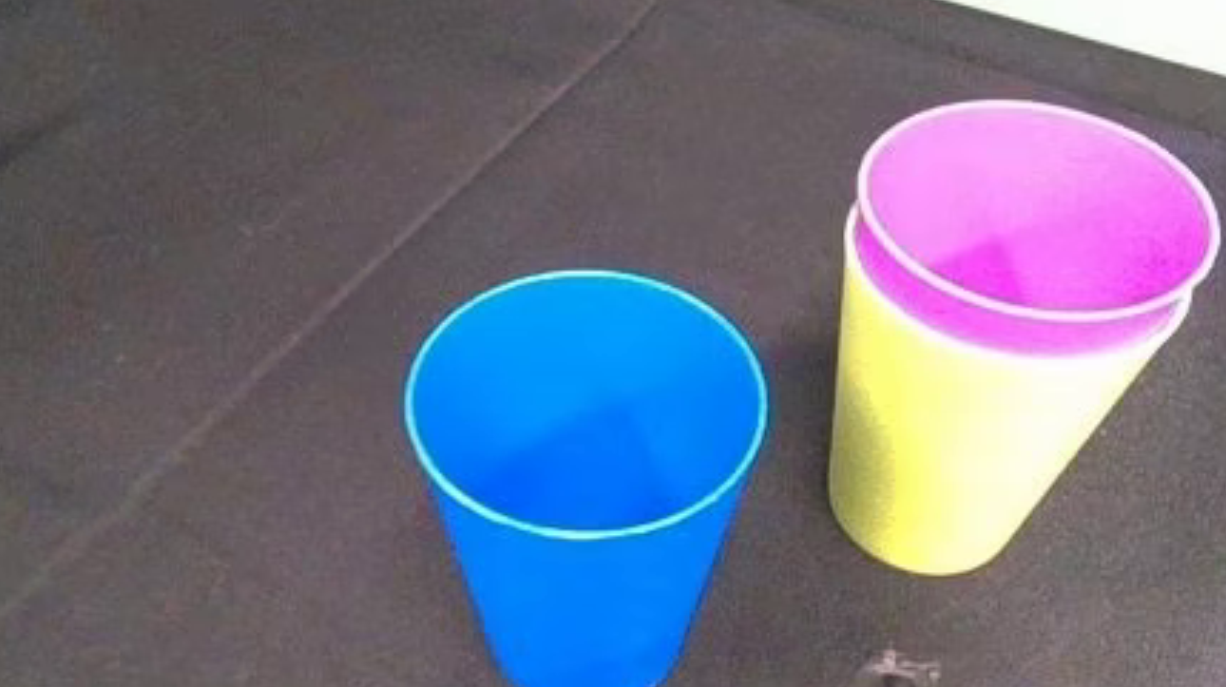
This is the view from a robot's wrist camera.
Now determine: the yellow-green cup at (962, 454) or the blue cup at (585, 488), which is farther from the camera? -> the blue cup
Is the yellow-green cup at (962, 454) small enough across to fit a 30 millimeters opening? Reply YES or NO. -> NO
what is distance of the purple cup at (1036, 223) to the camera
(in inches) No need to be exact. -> roughly 9 inches
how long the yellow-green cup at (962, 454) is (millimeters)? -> roughly 98 millimeters
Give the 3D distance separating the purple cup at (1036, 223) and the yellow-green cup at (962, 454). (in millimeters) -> roughly 57 millimeters
